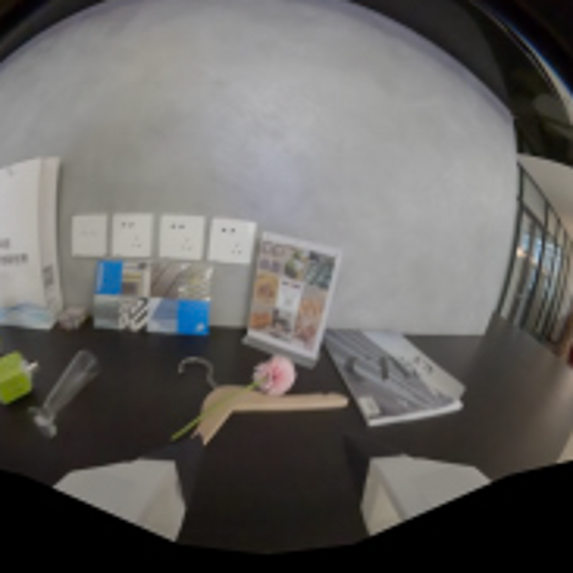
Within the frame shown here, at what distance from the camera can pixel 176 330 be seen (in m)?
0.508

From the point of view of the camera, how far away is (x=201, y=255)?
0.515m

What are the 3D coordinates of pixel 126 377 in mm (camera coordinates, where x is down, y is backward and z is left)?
(137, -353, 245)

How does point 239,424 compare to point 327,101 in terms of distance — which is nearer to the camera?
point 239,424

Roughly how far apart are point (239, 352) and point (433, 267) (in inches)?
21.49

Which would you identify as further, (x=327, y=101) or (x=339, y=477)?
(x=327, y=101)

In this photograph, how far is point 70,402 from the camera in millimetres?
264

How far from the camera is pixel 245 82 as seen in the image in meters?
0.431

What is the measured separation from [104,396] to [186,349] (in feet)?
0.607

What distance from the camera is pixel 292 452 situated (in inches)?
11.41

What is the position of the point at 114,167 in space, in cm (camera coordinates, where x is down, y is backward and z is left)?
(-24.3, -41.9, 32.8)

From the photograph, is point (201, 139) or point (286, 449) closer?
point (286, 449)

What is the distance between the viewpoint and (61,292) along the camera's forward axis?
451 millimetres

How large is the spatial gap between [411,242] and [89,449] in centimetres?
74.2

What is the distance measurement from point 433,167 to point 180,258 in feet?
2.108

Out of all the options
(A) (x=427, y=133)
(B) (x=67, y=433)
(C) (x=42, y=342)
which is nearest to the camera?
(B) (x=67, y=433)

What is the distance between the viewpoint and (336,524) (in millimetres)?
195

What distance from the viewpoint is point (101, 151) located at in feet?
1.311

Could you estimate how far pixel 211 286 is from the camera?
1.782ft

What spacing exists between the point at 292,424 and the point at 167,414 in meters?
0.170

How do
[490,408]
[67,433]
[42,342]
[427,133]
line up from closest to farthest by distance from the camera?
[67,433], [42,342], [490,408], [427,133]

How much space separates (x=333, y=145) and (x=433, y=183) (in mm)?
289

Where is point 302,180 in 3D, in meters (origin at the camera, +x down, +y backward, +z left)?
(-0.215, -0.522, -0.034)
